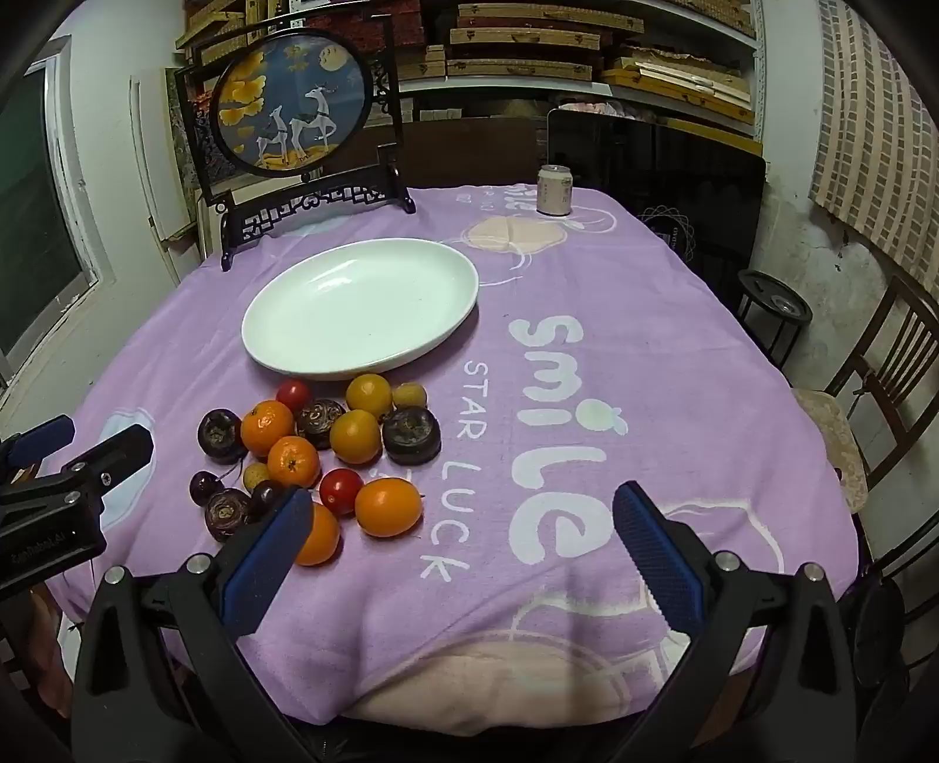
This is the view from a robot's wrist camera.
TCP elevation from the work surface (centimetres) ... 9
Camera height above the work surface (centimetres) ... 21
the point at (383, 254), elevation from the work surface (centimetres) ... 2
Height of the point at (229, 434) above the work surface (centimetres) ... 3
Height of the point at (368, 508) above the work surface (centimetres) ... 3
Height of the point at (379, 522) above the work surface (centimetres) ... 2
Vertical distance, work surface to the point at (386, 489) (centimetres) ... 3
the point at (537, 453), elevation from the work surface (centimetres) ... 0
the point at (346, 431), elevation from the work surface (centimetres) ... 3
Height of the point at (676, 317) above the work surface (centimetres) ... 0
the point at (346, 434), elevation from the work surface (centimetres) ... 3
